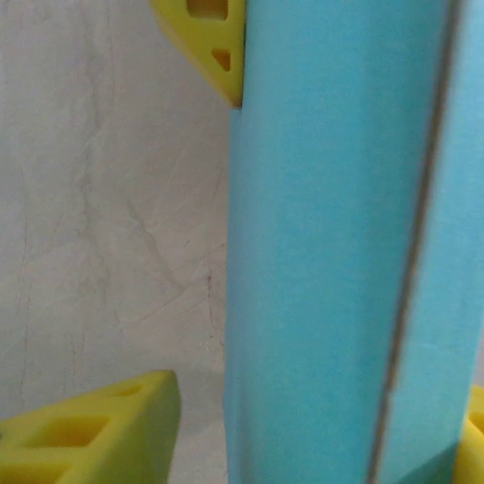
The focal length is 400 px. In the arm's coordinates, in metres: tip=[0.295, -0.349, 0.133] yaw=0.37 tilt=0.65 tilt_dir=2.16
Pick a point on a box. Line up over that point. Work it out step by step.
Box: pixel (351, 252)
Going straight down, the gripper lands at: (323, 351)
Offset right in the picture ≈ 0.016 m
Offset up in the picture ≈ 0.026 m
Picture right, in the arm's axes = (cos(yaw), sin(yaw)) = (cos(0.37), sin(0.37)) = (0.932, 0.362)
Picture up, in the arm's axes = (-sin(yaw), cos(yaw)) = (-0.362, 0.932)
Move = offset right × picture right + offset up × picture up = 0.016 × (0.932, 0.362) + 0.026 × (-0.362, 0.932) = (0.006, 0.030) m
New position = tip + move = (0.295, -0.349) + (0.006, 0.030) = (0.301, -0.319) m
Distance to move = √(0.006² + 0.030²) = 0.031 m
Lined up before the move (within 0.02 m)? 0.031 ≥ 0.02, so no
